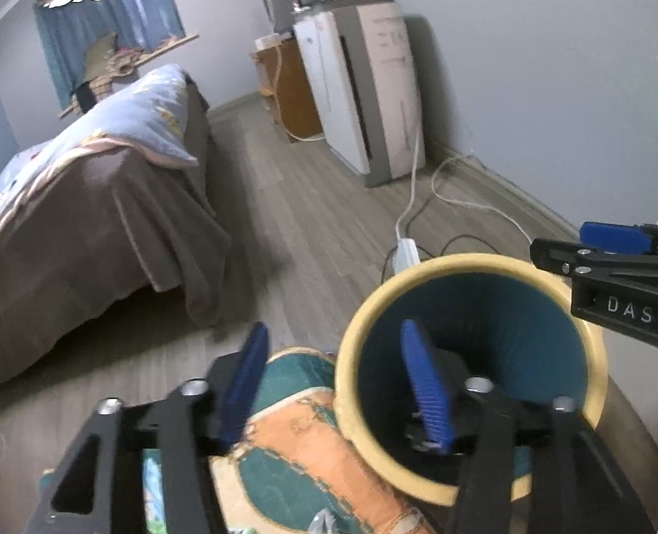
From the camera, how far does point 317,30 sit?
673 mm

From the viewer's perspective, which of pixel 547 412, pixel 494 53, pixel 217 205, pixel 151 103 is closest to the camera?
pixel 547 412

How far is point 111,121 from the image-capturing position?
50.4cm

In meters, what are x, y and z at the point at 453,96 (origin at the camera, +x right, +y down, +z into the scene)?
(0.354, -0.485, 0.730)

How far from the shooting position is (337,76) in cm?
73.4

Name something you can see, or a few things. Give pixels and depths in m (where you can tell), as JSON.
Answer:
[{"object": "wood floor", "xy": [318, 221], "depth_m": 0.902}, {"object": "trash bin", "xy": [473, 376]}]

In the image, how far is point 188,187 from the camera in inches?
29.97

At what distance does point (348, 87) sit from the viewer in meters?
0.739

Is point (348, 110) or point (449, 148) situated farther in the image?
point (449, 148)

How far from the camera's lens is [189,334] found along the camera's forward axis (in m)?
0.707

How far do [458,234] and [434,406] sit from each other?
71.3cm

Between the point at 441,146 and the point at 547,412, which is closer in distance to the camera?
the point at 547,412

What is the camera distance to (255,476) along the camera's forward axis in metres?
0.233

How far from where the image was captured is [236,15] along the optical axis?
205.9 cm

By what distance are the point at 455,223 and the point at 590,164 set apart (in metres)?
0.390

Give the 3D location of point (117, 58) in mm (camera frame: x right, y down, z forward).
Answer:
(-2202, -2082, 2015)

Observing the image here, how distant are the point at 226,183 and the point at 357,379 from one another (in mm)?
1223

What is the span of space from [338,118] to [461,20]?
1.678 ft
